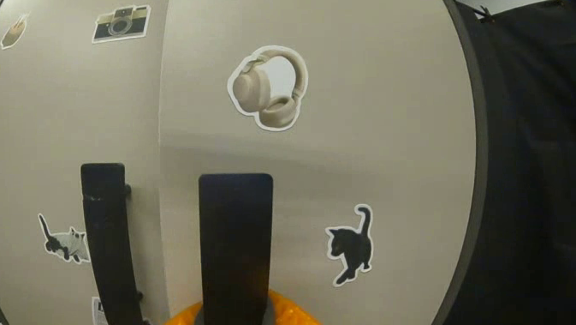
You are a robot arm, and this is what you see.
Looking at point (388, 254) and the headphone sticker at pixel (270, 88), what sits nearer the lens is the headphone sticker at pixel (270, 88).
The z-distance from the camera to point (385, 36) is 174 mm.
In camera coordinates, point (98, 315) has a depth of 166 mm.
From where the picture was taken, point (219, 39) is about 149 mm away.
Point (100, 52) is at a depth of 163 mm.
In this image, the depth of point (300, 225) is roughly 165 mm.
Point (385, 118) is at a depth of 176 mm.
